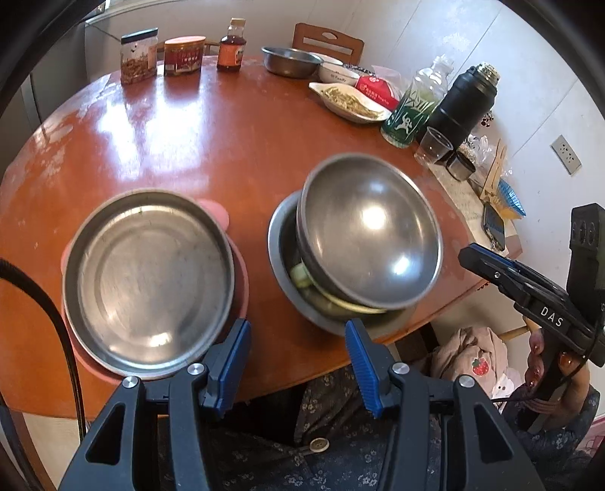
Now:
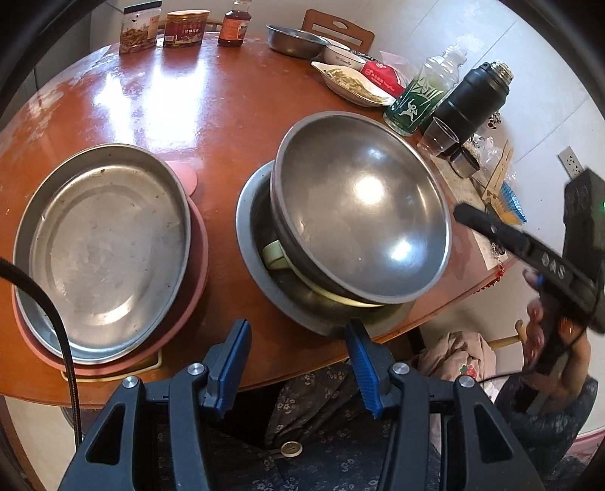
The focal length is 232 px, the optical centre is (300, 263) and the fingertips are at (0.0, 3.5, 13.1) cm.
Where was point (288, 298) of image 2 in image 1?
[314, 309]
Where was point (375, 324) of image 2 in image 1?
[384, 326]
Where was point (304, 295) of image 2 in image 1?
[325, 306]
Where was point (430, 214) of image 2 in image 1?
[423, 230]
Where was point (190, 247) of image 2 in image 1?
[235, 277]
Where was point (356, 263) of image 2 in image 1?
[365, 277]
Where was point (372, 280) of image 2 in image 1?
[379, 290]
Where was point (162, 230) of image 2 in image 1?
[204, 262]
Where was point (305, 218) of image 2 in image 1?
[323, 244]
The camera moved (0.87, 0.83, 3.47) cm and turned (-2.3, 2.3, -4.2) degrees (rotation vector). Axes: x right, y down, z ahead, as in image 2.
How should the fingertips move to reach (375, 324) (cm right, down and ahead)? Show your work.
Same point in image 1: (384, 326)
Lens distortion: small
Without the rotation = (384, 326) rotated by (2.3, -2.3, 4.2) degrees = (368, 321)
Disparity in x = 368 - 375 = -7 px, too small to triangulate
Estimated depth ≈ 13.7 cm
Right of the camera ≈ 4.7 cm
Down from the camera ≈ 3.8 cm
From the fingertips = (right, down, depth) - fingertips = (4.7, 3.8, 13.7) - (0.0, 3.5, 13.1) = (4.7, 0.3, 0.6) cm
Between the fingers? maybe
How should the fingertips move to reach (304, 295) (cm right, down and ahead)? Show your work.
Same point in image 1: (325, 306)
Lens distortion: small
Without the rotation = (325, 306) rotated by (2.3, -2.3, 4.2) degrees = (313, 298)
Disparity in x = 313 - 304 = 9 px, too small to triangulate
Estimated depth ≈ 12.9 cm
Right of the camera = (x - centre x) · depth / focal length = (304 - 300) · 12.9 / 232 = 0.2 cm
Down from the camera = (y - centre y) · depth / focal length = (295 - 263) · 12.9 / 232 = 1.8 cm
From the fingertips = (right, down, depth) - fingertips = (0.2, 1.8, 12.9) - (0.0, 3.5, 13.1) = (0.2, -1.7, -0.2) cm
Between the fingers? maybe
